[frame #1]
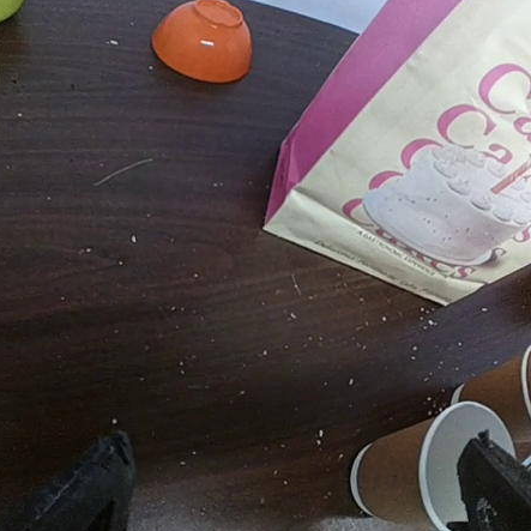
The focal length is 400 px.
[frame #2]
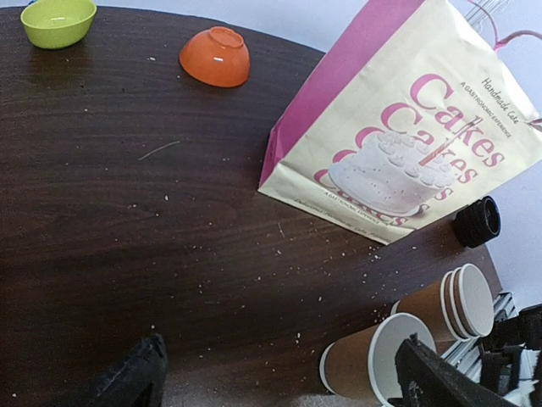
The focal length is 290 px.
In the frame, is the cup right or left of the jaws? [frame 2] right
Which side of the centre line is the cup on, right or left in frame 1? right
